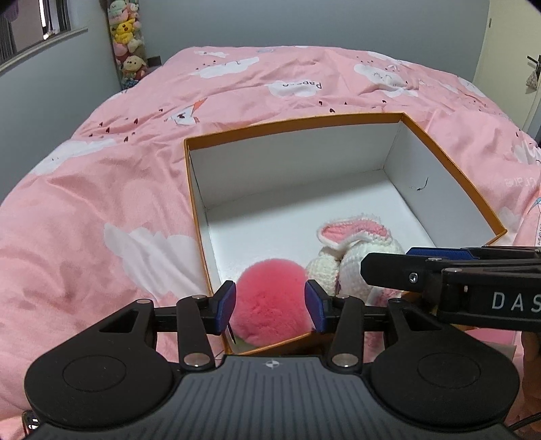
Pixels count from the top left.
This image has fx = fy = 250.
The distance of point (169, 41) from the pink pompom near (271, 301) is about 222 cm.
Out of the pink pompom near (271, 301) and point (450, 398), the one further from the camera is the pink pompom near (271, 301).
The range from the camera to point (244, 258) is 29 cm.
The camera sees point (169, 41) at a depth of 153 cm.
Point (127, 321) lies at roughly 8 cm from the camera.
